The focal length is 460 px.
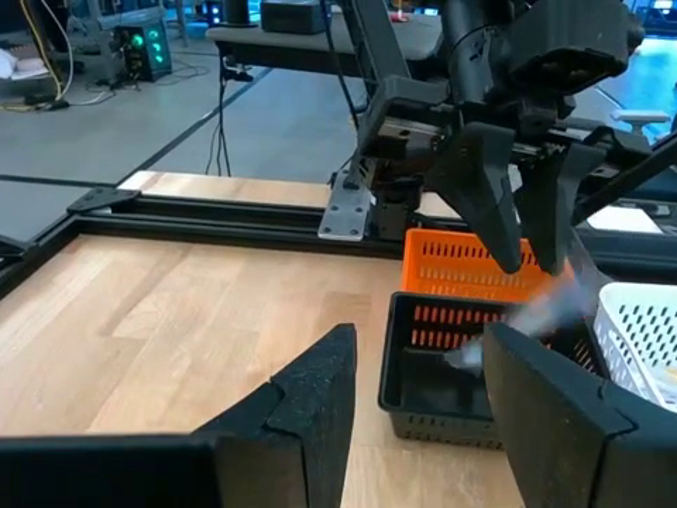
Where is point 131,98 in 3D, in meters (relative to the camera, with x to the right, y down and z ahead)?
(-1.753, -1.329, 4.035)

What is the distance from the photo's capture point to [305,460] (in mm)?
61

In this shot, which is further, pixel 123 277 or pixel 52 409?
pixel 123 277

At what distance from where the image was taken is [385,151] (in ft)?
0.900

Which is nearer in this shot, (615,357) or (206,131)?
(615,357)

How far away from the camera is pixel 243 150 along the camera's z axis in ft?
9.906

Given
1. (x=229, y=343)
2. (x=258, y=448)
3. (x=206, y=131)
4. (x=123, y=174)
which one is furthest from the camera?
(x=206, y=131)

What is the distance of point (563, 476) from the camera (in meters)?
0.066

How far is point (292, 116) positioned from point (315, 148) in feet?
2.374

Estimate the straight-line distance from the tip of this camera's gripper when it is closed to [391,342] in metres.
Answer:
0.226

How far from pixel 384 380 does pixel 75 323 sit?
0.288 metres

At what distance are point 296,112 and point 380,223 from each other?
3434 millimetres

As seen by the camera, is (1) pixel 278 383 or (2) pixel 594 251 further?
(2) pixel 594 251

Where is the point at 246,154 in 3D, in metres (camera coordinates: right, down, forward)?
(-0.578, -0.628, 2.950)

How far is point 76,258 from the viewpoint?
50.0cm

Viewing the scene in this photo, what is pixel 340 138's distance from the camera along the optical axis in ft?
10.447

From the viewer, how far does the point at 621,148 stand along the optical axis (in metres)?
0.266

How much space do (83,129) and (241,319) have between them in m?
3.528

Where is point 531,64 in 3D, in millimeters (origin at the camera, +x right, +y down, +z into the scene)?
(97, -96, 223)

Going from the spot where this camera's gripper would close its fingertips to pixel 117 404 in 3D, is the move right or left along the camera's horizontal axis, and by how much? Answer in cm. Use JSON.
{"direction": "left", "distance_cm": 18.0}

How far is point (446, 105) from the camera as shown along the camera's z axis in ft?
0.798

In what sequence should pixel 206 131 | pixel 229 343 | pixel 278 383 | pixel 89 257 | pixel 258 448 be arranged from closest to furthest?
pixel 258 448
pixel 278 383
pixel 229 343
pixel 89 257
pixel 206 131

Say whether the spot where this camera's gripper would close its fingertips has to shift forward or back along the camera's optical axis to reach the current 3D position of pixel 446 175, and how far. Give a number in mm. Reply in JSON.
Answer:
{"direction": "forward", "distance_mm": 155}

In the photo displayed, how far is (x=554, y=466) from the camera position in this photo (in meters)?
0.069

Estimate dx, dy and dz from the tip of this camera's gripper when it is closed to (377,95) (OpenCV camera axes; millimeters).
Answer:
(2, -103, 131)

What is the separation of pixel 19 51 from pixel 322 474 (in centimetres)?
482.5

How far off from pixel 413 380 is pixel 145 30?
4.689 m
